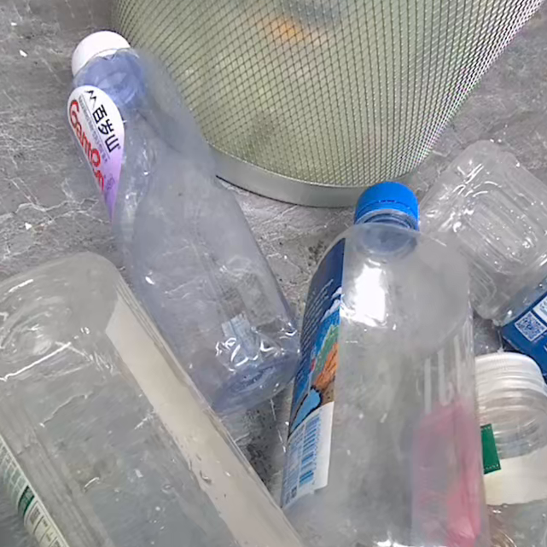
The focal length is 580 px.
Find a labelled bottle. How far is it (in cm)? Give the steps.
Pixel: (191, 255)
Edge pixels: (117, 248), (230, 191)
Size in pixels = sqrt((230 - 117)^2 + (248 - 191)^2) = 127 px
True size: about 5.2 cm
Distance from the camera = focal length * true size / size in pixels = 580 * 5.2 / 127 = 23.7 cm
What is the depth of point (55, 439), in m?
0.159
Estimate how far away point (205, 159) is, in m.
0.248
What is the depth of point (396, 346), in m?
0.212
